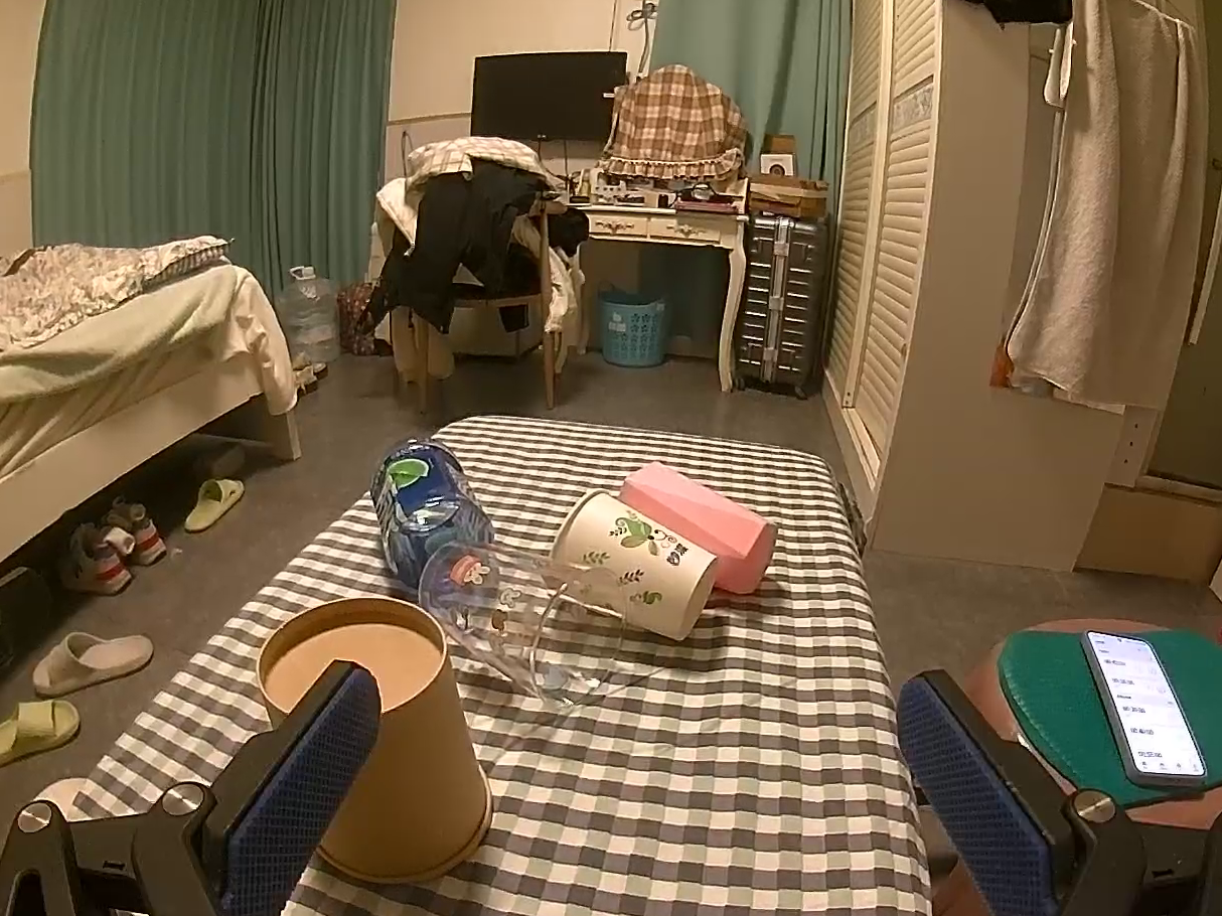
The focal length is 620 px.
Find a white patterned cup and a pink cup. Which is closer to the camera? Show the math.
White patterned cup: at (667, 575), depth ≈ 32.2 cm
Pink cup: at (701, 515), depth ≈ 37.4 cm
Comparison: 32.2 < 37.4
Closer to the camera: white patterned cup
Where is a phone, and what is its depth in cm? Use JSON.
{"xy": [1136, 674], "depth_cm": 35.0}
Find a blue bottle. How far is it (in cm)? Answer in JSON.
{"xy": [421, 497], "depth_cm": 35.1}
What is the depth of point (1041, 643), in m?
0.404
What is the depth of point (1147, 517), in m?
1.238
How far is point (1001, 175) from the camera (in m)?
0.980
